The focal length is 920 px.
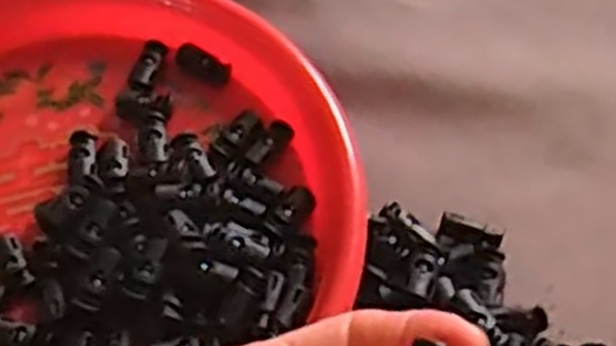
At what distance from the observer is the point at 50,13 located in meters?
0.438

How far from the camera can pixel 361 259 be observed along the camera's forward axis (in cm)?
37.6

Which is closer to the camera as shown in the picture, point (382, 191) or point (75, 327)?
point (75, 327)

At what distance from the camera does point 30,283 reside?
0.389 metres

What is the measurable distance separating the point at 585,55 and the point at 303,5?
141 millimetres

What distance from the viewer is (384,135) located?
1.423 feet

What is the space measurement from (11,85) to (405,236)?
0.207 meters

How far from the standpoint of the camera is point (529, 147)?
1.418 ft

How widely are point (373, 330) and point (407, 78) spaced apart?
0.222 meters

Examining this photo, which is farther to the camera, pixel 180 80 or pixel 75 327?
pixel 180 80

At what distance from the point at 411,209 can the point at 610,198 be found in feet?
0.296

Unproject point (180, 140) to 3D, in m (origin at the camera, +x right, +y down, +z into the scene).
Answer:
(-0.059, -0.015, 0.423)

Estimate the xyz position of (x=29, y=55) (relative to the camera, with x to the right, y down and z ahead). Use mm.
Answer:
(-138, -58, 448)

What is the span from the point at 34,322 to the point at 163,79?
136 mm

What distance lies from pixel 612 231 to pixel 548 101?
0.071 m

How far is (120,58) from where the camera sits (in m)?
0.447

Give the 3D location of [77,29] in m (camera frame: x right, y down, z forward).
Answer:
(-0.114, -0.070, 0.445)

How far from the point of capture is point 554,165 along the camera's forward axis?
427 millimetres

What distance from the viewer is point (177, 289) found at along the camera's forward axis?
37.6 centimetres

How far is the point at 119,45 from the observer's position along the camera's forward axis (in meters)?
0.449
